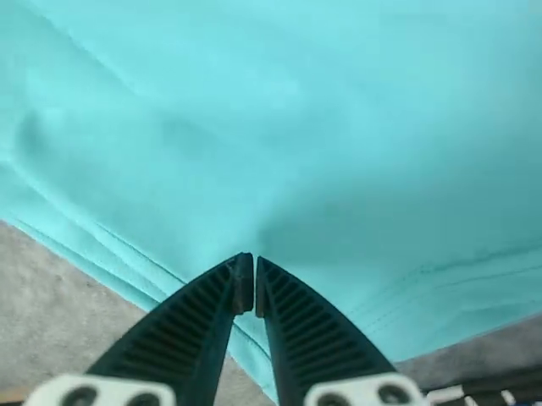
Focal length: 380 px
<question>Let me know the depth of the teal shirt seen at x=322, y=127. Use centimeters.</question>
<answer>about 12 centimeters</answer>
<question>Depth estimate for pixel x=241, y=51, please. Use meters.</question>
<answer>about 0.11 meters</answer>
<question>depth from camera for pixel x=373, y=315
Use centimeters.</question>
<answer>about 15 centimeters</answer>
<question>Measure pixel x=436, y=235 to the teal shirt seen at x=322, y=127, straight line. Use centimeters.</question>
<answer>about 6 centimeters</answer>
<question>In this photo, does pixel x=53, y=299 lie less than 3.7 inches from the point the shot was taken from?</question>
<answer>no</answer>
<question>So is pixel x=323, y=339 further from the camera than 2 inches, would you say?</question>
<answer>yes</answer>
